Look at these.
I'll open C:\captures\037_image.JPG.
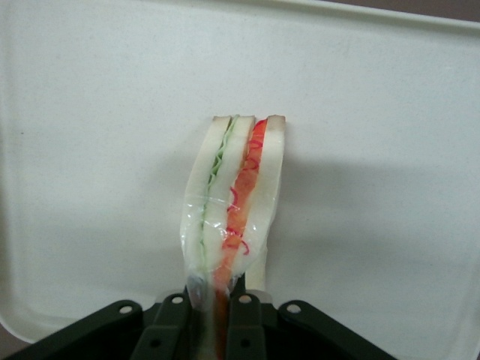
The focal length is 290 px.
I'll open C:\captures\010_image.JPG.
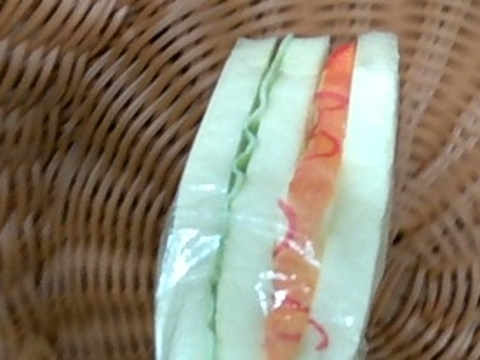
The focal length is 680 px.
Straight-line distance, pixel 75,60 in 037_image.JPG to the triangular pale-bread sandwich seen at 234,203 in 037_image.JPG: 147 mm.
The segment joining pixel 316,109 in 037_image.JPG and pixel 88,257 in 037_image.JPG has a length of 200 mm.
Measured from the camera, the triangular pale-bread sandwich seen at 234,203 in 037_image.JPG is 133 mm away.
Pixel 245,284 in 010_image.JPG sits 141 mm from the camera.
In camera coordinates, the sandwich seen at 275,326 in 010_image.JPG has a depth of 138 mm.
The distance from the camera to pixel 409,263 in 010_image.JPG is 222 mm.
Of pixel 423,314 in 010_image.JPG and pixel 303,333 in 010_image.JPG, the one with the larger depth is pixel 423,314 in 010_image.JPG.
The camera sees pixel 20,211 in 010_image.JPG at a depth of 232 mm.
